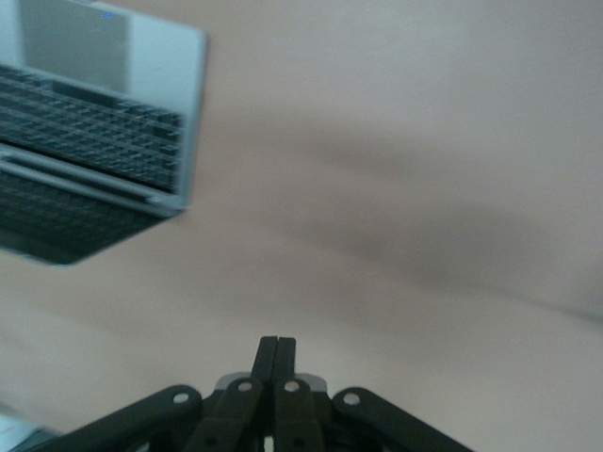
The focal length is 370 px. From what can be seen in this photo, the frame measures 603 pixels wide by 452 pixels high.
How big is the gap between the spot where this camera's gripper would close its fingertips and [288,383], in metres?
0.05

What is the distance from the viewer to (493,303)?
459 millimetres

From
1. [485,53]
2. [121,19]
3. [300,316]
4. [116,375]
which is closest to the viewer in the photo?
[485,53]

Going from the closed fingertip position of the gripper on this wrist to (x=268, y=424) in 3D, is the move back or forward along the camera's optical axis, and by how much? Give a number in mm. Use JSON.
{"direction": "back", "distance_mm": 37}

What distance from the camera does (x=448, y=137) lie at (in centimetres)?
38.9

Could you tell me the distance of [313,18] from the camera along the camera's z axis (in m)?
0.37

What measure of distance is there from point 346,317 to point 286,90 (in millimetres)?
304

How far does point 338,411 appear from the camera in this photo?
10.6 cm

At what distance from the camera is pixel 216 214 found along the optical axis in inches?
18.62

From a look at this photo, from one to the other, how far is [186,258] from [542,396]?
1.746ft

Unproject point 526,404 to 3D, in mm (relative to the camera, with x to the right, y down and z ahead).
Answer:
(315, 251, 512)

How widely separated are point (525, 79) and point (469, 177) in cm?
10.7

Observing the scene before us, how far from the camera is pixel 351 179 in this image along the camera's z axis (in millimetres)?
426

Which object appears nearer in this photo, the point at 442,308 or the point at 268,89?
the point at 268,89

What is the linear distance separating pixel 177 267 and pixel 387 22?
0.40m

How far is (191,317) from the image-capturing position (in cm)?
55.0

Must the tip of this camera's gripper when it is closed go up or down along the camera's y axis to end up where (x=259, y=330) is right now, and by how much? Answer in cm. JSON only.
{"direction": "down", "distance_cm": 9.3}

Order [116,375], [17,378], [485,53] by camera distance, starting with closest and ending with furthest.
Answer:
[485,53]
[116,375]
[17,378]

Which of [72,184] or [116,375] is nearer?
[72,184]

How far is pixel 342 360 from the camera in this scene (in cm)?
53.5

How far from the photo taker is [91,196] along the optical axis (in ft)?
1.59

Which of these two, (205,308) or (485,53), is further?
(205,308)

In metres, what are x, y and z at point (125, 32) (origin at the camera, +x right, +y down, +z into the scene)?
(-0.194, -0.212, 0.393)

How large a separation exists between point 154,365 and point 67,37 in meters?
0.49

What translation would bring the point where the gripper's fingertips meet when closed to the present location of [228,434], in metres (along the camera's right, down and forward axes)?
(-0.008, -0.009, -0.076)

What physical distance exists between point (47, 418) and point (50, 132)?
598 millimetres

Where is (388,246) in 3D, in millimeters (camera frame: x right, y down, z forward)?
(105, 23, 451)
